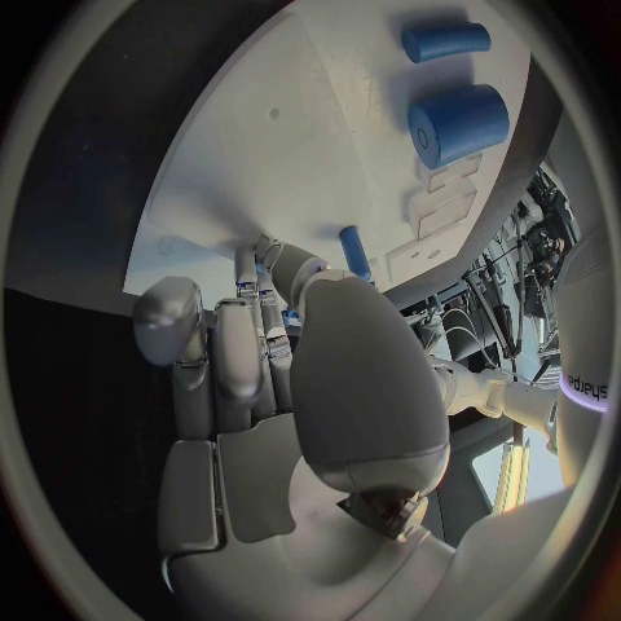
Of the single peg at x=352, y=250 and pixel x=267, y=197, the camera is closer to pixel x=267, y=197.
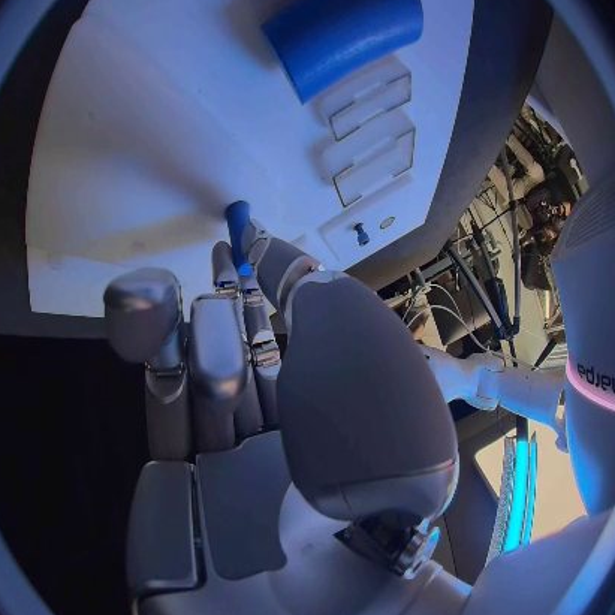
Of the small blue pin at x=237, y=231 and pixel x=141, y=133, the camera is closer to pixel x=141, y=133.
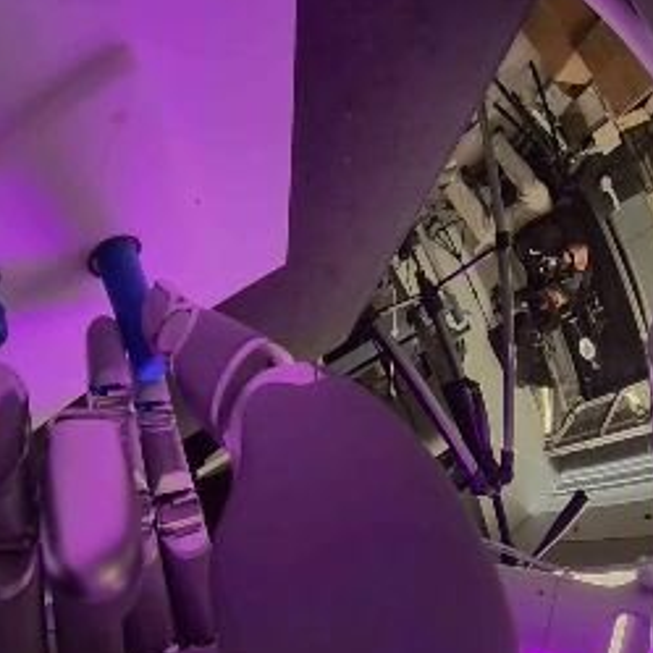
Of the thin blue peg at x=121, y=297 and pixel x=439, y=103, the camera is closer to the thin blue peg at x=121, y=297.
